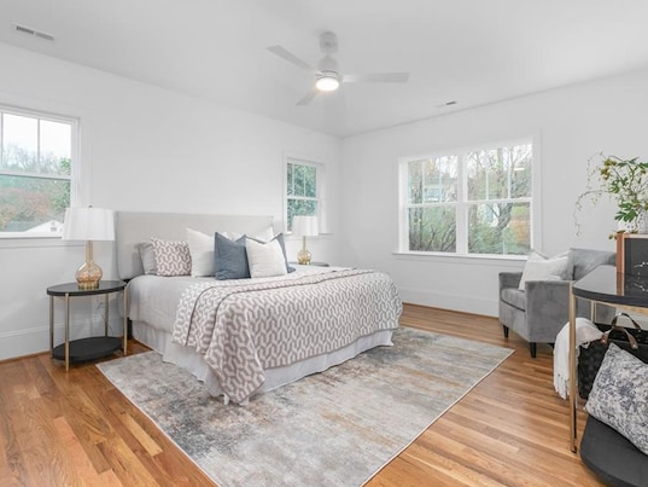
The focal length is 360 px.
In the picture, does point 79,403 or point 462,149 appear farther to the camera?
point 462,149

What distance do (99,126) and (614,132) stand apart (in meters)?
5.16

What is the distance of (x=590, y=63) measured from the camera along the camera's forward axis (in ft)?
11.5

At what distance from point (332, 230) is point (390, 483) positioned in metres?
4.69

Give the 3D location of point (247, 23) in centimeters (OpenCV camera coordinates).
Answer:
(-58, -166, 269)

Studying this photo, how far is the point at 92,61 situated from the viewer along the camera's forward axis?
3.24m

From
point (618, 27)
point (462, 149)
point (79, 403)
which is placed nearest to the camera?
point (79, 403)

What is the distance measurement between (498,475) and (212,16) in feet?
10.7

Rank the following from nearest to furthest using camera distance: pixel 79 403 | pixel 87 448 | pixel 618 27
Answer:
pixel 87 448 → pixel 79 403 → pixel 618 27

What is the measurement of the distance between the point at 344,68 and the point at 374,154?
2358 millimetres

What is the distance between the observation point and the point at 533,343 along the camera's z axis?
3.23m

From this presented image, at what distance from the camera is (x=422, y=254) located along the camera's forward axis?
17.4ft

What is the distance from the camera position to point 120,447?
1798 millimetres

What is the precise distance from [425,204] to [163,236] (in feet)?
11.8

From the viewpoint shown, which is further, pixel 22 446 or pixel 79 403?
pixel 79 403

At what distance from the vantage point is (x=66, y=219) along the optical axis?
9.50ft

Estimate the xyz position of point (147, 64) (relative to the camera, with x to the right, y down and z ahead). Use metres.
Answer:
(-1.68, -1.70, 3.34)

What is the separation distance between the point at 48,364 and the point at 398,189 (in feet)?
15.2

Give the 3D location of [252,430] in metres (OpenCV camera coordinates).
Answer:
(-0.40, 1.03, 2.00)

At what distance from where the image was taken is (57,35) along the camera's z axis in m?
2.78

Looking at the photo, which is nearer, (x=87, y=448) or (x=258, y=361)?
(x=87, y=448)

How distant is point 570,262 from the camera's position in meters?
3.52

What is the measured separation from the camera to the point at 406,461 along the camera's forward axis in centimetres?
178
